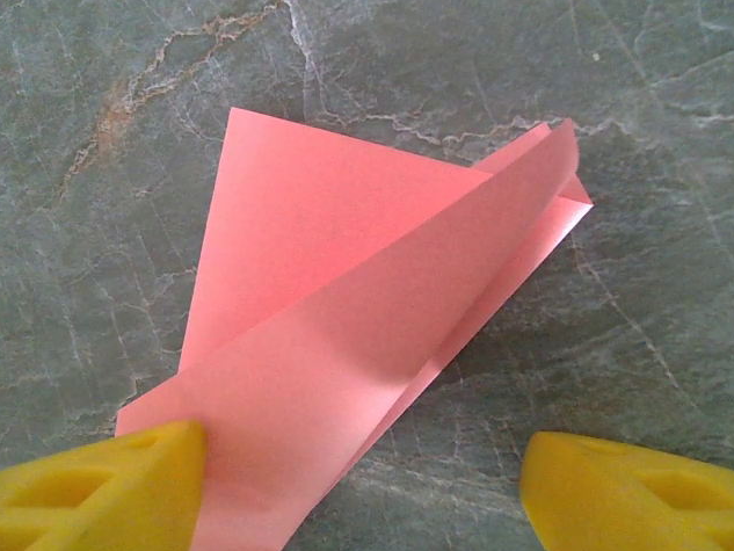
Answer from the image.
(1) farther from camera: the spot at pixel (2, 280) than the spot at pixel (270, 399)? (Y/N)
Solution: Y
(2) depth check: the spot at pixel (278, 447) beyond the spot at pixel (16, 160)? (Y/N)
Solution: N
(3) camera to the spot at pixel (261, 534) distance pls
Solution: 10.8 cm
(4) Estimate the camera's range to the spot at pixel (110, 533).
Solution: 6.2 cm
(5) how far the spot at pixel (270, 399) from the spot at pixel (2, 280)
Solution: 12.2 cm
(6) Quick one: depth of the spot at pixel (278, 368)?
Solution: 9.2 cm
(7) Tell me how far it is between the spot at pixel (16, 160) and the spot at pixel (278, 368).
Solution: 11.8 cm
